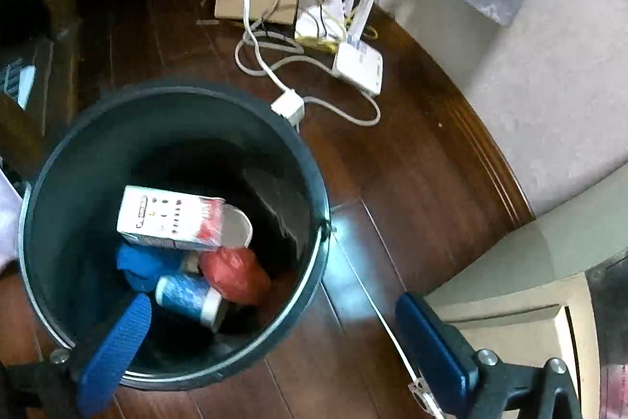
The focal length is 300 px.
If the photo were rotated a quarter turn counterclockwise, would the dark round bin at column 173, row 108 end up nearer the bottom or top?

bottom

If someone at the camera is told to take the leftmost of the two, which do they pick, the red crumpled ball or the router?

the red crumpled ball

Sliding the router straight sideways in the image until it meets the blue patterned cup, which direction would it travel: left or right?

left

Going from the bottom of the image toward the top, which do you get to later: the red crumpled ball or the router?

the router

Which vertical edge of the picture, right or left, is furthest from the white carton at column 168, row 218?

right

